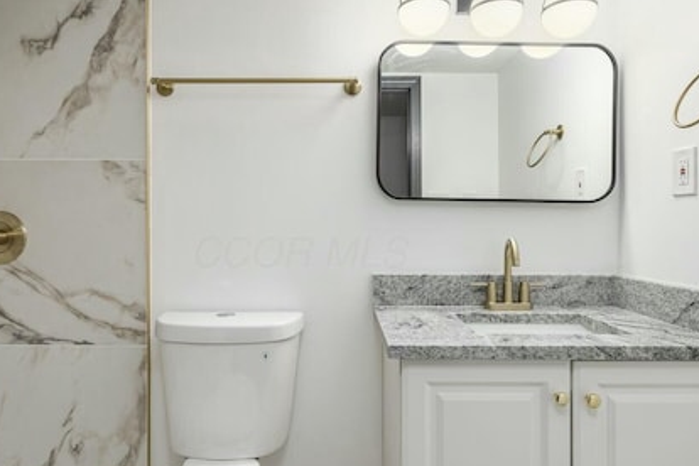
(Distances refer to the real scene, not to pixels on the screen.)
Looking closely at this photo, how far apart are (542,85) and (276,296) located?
42.2 inches

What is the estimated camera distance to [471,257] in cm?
173

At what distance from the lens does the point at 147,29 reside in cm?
163

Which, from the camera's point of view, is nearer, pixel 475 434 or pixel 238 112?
pixel 475 434

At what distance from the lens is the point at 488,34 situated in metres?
1.60

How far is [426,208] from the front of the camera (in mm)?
1712

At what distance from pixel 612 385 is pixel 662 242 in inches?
21.0

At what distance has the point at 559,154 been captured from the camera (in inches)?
67.4

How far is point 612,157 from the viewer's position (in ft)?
5.69

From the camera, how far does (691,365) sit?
4.04 ft

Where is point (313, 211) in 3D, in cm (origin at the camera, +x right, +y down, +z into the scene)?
(-12, -7, 168)

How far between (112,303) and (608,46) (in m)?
1.78

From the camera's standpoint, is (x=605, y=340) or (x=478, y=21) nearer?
(x=605, y=340)

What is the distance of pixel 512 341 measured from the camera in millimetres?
1233

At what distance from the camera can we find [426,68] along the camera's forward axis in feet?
5.52

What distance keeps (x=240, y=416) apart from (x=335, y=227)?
65 centimetres

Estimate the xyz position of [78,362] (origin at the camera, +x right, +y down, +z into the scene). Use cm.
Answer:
(-88, 42, 160)

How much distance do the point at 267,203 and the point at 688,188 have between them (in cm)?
115

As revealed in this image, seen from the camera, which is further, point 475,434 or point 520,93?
point 520,93

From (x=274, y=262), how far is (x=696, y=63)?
4.08 feet

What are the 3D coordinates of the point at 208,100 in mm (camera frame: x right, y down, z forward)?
(-457, -425, 1657)
